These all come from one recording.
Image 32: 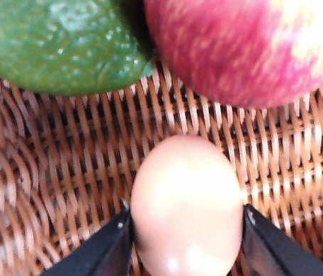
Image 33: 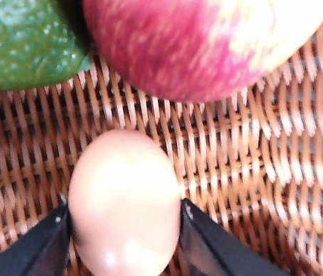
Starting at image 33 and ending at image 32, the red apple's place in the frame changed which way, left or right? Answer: right
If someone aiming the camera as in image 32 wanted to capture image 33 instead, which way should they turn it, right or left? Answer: right
